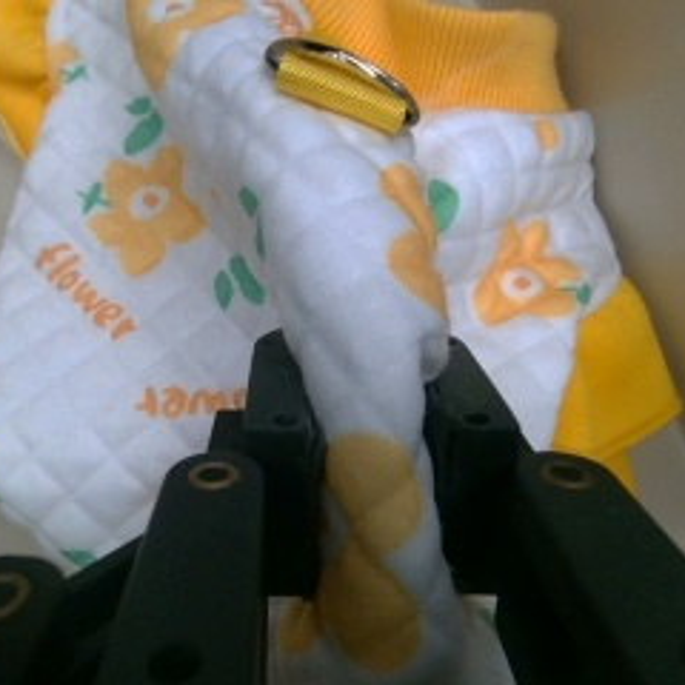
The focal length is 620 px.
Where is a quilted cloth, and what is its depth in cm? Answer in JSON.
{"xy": [107, 346], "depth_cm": 13.2}
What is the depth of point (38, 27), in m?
0.16
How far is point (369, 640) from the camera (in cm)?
7.8
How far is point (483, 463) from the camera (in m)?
0.08
